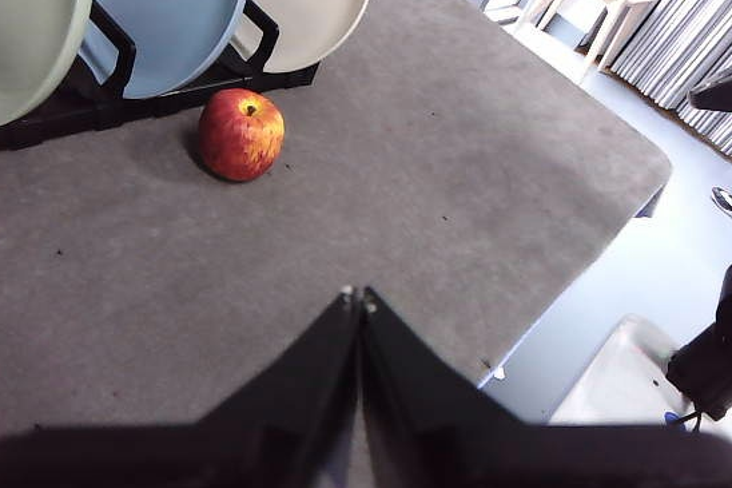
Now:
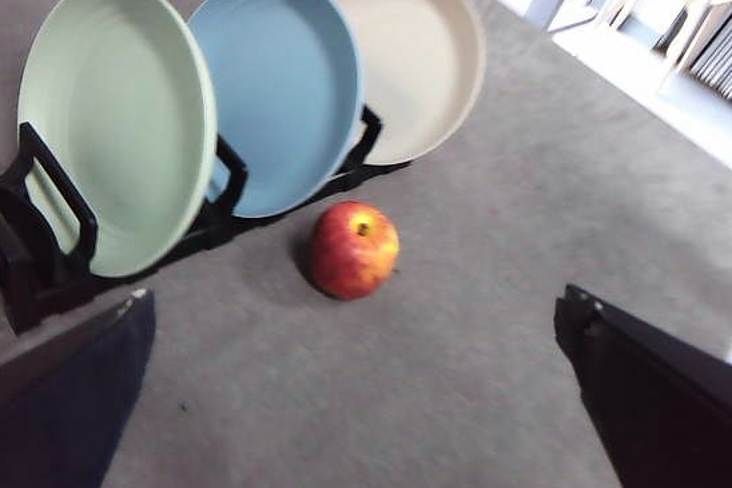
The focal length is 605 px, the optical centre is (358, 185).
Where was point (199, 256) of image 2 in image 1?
[88, 134]
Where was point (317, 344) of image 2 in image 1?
[202, 214]
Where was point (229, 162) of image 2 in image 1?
[117, 41]
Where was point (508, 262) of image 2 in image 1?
[397, 168]
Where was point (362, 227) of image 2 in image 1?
[250, 109]
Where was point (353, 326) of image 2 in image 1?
[239, 204]
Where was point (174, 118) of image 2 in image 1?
out of view
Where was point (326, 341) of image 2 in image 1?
[211, 213]
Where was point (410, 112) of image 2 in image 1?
[308, 25]
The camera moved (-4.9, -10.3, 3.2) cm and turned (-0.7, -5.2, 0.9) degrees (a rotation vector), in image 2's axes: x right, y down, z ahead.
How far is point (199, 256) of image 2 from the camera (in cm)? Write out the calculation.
In image 1: (88, 134)
Lens distortion: small
Corrected for the turn = (88, 134) rotated by (0.7, 5.2, -0.9) degrees = (150, 132)
Shift in y = 132 - 256 = -124 px
Pixels from centre = 132 - 185 = -53 px
Depth = (focal length · move down - pixels from centre · move ahead) / shift = (605 · (-10.3) - (-53) · 3.2) / (-124) = (-6231.5 - (-169.6)) / (-124) = -6061.9 / (-124) = 48.9 cm
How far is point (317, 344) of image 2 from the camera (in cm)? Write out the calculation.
In image 1: (202, 214)
Lens distortion: small
Corrected for the turn = (202, 214) rotated by (0.7, 5.2, -0.9) degrees = (260, 208)
Shift in y = 208 - 344 = -136 px
Pixels from centre = 208 - 185 = 23 px
Depth = (focal length · move down - pixels from centre · move ahead) / shift = (605 · (-10.3) - 23 · 3.2) / (-136) = (-6231.5 - 73.6) / (-136) = -6305.1 / (-136) = 46.4 cm
